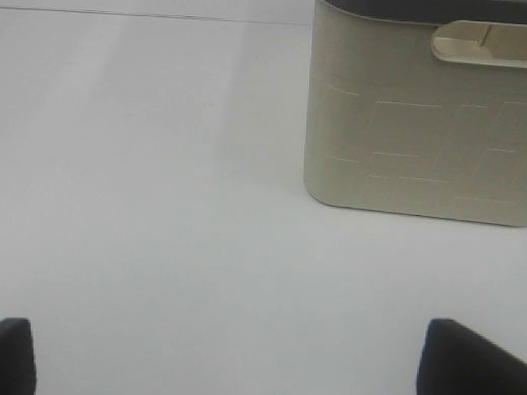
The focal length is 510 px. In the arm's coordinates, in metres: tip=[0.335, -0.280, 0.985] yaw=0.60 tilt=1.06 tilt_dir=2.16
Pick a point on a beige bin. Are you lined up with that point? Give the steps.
Beige bin: pixel (420, 139)
Spot straight below the gripper: below the picture
Gap right in the picture: about 0.155 m
Gap up in the picture: about 0.241 m
Picture right, in the arm's axes = (cos(yaw), sin(yaw)) = (cos(0.60), sin(0.60)) = (0.825, 0.565)
Picture up, in the arm's axes = (-sin(yaw), cos(yaw)) = (-0.565, 0.825)
Move = gap right * picture right + gap up * picture up = 0.155 * (0.825, 0.565) + 0.241 * (-0.565, 0.825) = (-0.008, 0.286) m
Target = tip + move = (0.335, -0.280) + (-0.008, 0.286) = (0.327, 0.006) m
Distance to move = sqrt((-0.008)^2 + 0.286^2) = 0.286 m
Lined up (within 0.02 m)? 0.286 >= 0.02, so no
